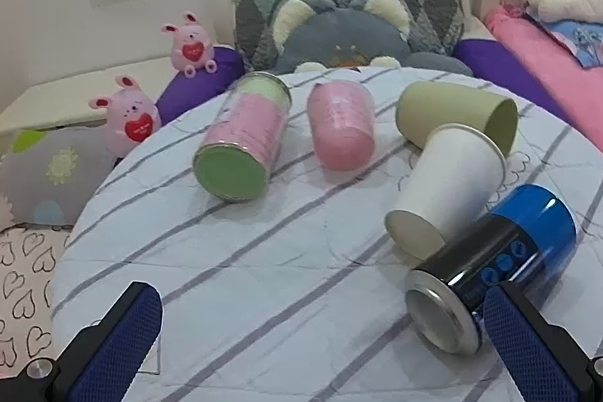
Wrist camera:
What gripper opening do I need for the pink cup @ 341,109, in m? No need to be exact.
0.06
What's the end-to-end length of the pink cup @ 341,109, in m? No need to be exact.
0.09
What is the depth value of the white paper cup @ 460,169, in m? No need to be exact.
0.26
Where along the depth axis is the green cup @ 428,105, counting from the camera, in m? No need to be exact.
0.34
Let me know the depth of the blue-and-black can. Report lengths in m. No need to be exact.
0.20
